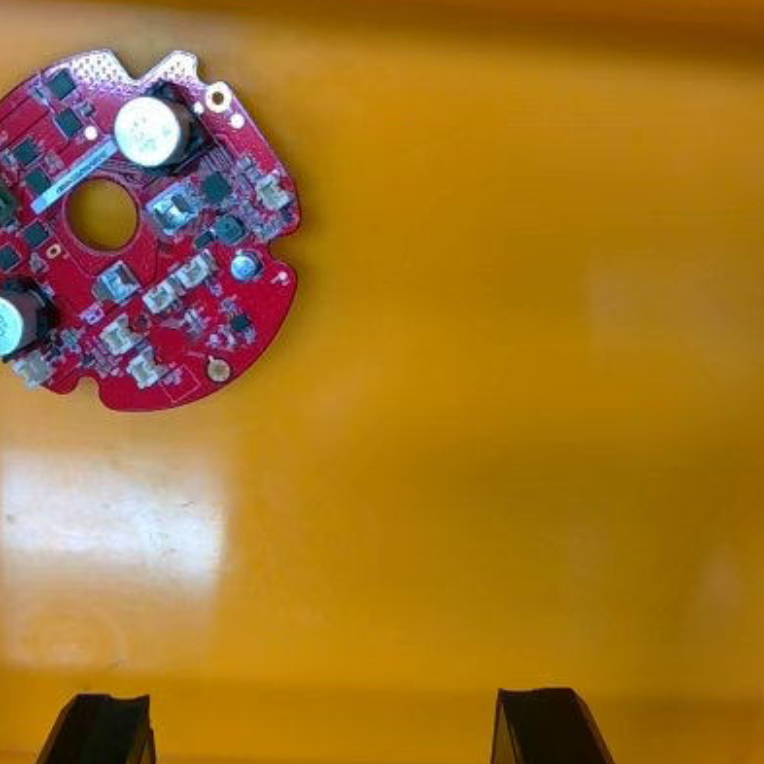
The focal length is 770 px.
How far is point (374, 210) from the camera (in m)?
0.205
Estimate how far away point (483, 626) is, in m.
0.263
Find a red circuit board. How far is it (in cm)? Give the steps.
Location: (210, 335)
Endpoints: (23, 82), (227, 383)
Span in the image = √((227 - 23)² + (383 - 82)²) = 364 px
True span ≈ 9.1 cm
Distance = focal length × true span / span in the image = 770 × 9.1 / 364 = 19.2 cm
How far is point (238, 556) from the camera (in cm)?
25.0
